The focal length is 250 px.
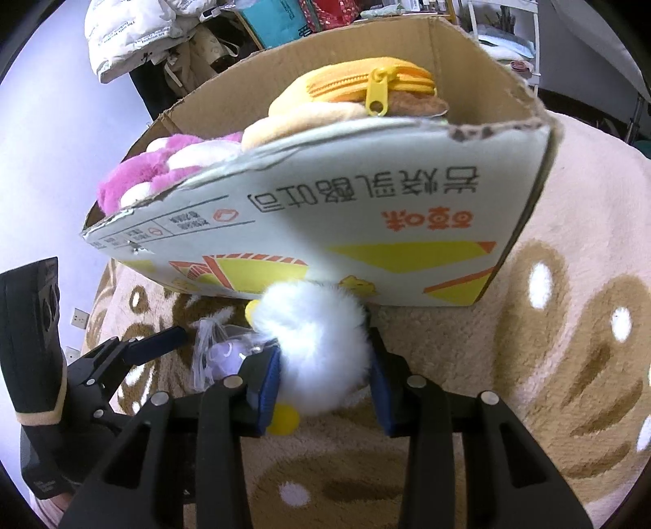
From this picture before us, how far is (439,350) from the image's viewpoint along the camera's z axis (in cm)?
11.9

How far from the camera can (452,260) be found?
76 mm

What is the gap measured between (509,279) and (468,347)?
0.155 feet

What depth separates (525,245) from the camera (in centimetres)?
11.8

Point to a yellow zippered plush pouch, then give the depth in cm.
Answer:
(367, 93), 7.3 cm

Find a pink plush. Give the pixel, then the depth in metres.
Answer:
(138, 179), 0.088 metres

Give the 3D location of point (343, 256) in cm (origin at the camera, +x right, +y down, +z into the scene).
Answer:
(0.6, -0.5, 8.5)

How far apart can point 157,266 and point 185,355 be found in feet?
0.30

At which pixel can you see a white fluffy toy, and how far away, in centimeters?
(313, 337), 9.9 centimeters

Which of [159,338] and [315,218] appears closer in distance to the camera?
[315,218]

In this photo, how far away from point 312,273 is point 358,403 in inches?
3.10

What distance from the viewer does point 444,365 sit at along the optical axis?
115 mm

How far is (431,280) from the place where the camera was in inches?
3.71

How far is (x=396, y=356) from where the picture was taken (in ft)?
0.30

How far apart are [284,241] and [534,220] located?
15.9 centimetres

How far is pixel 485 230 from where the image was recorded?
5.8cm

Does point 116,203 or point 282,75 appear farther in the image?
point 282,75

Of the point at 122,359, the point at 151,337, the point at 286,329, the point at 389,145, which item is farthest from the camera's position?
the point at 151,337

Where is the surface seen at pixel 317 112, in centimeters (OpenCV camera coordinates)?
(-0.2, -5.7, 7.7)

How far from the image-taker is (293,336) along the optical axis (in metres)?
0.10
